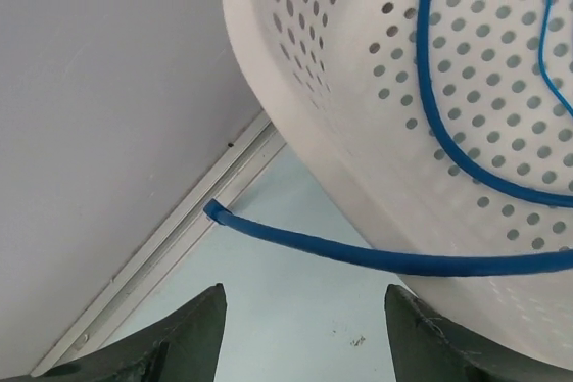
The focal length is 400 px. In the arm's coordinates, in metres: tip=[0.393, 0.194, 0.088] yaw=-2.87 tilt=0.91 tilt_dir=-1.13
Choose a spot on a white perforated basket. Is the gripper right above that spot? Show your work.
White perforated basket: pixel (327, 65)
Where the gripper would land: (333, 281)
Gap right in the image ≈ 0.003 m
Gap up in the image ≈ 0.105 m
Image right, in the arm's axes = (cos(yaw), sin(yaw)) = (cos(-2.87), sin(-2.87)) = (-0.963, -0.268)
Image up, in the arm's axes = (-sin(yaw), cos(yaw)) = (0.268, -0.963)
Move = gap right × image right + gap up × image up = 0.003 × (-0.963, -0.268) + 0.105 × (0.268, -0.963) = (0.025, -0.102) m
Target = tip + move = (0.393, 0.194) + (0.025, -0.102) = (0.418, 0.092) m
Length of the move = √(0.025² + (-0.102)²) = 0.105 m
Lined up (within 0.02 m)? 0.105 ≥ 0.02, so no
